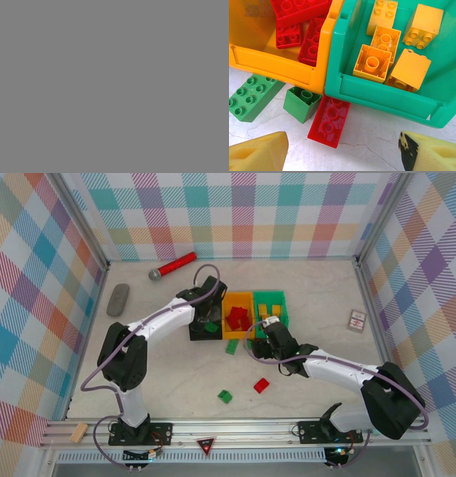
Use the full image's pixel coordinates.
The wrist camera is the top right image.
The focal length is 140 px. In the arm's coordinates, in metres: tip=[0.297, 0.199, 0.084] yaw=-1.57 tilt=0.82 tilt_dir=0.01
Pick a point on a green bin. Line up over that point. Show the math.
Green bin: at (381, 92)
Spot straight below the gripper: (343, 138)
Gap right in the image ≈ 0.037 m
Gap up in the image ≈ 0.040 m
Image right, in the arm's axes = (cos(yaw), sin(yaw)) = (cos(-1.57), sin(-1.57)) = (0.001, -1.000)
Image up, in the arm's axes = (-sin(yaw), cos(yaw)) = (1.000, 0.001)
Move = gap right × image right + gap up × image up = 0.037 × (0.001, -1.000) + 0.040 × (1.000, 0.001) = (0.040, -0.037) m
New position = tip + move = (0.297, 0.199) + (0.040, -0.037) = (0.337, 0.162) m
Length of the move = √(0.040² + (-0.037)²) = 0.054 m
Lined up to begin with (within 0.02 m)? 0.054 ≥ 0.02, so no
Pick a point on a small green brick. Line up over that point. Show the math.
Small green brick: at (301, 103)
Spot straight below the gripper: (343, 138)
Gap right in the image ≈ -0.043 m
Gap up in the image ≈ 0.034 m
Image right, in the arm's axes = (cos(yaw), sin(yaw)) = (cos(-1.57), sin(-1.57)) = (0.001, -1.000)
Image up, in the arm's axes = (-sin(yaw), cos(yaw)) = (1.000, 0.001)
Move = gap right × image right + gap up × image up = -0.043 × (0.001, -1.000) + 0.034 × (1.000, 0.001) = (0.034, 0.043) m
New position = tip + move = (0.297, 0.199) + (0.034, 0.043) = (0.331, 0.242) m
Length of the move = √(0.034² + 0.043²) = 0.055 m
Lined up to begin with (within 0.02 m)? 0.055 ≥ 0.02, so no
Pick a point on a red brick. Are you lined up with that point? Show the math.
Red brick: at (329, 121)
Spot straight below the gripper: (343, 138)
Gap right in the image ≈ -0.015 m
Gap up in the image ≈ 0.017 m
Image right, in the arm's axes = (cos(yaw), sin(yaw)) = (cos(-1.57), sin(-1.57)) = (0.001, -1.000)
Image up, in the arm's axes = (-sin(yaw), cos(yaw)) = (1.000, 0.001)
Move = gap right × image right + gap up × image up = -0.015 × (0.001, -1.000) + 0.017 × (1.000, 0.001) = (0.017, 0.015) m
New position = tip + move = (0.297, 0.199) + (0.017, 0.015) = (0.314, 0.214) m
Length of the move = √(0.017² + 0.015²) = 0.023 m
Lined up (within 0.02 m)? 0.023 ≥ 0.02, so no
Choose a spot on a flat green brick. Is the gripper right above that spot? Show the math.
Flat green brick: at (252, 96)
Spot straight below the gripper: (343, 138)
Gap right in the image ≈ -0.103 m
Gap up in the image ≈ 0.045 m
Image right, in the arm's axes = (cos(yaw), sin(yaw)) = (cos(-1.57), sin(-1.57)) = (0.001, -1.000)
Image up, in the arm's axes = (-sin(yaw), cos(yaw)) = (1.000, 0.001)
Move = gap right × image right + gap up × image up = -0.103 × (0.001, -1.000) + 0.045 × (1.000, 0.001) = (0.045, 0.103) m
New position = tip + move = (0.297, 0.199) + (0.045, 0.103) = (0.342, 0.302) m
Length of the move = √(0.045² + 0.103²) = 0.112 m
Lined up (within 0.02 m)? 0.112 ≥ 0.02, so no
